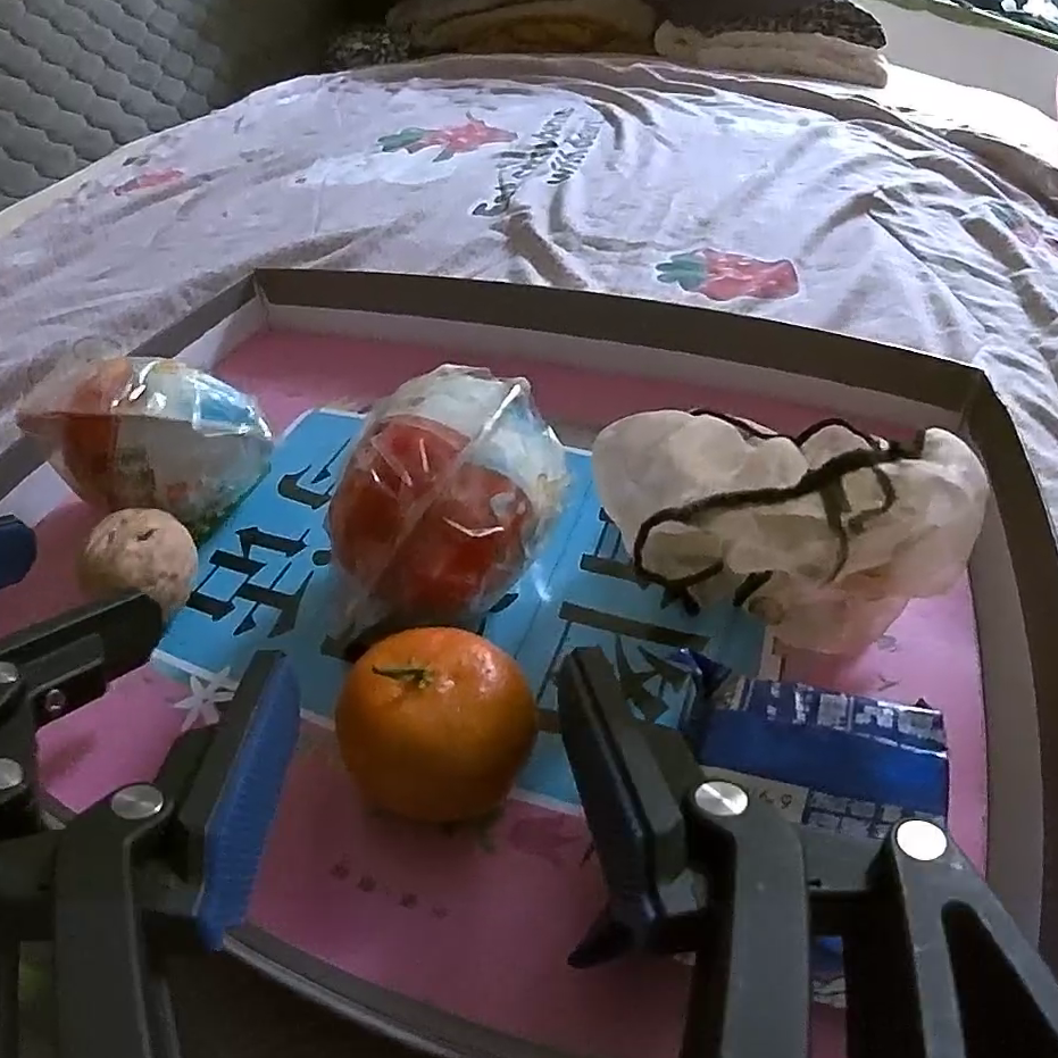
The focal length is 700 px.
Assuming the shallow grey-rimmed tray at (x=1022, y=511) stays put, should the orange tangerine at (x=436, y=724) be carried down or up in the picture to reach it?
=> up
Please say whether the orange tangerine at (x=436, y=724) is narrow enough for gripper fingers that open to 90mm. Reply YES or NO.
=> YES
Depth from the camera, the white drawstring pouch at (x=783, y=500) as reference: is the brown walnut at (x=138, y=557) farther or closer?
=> farther
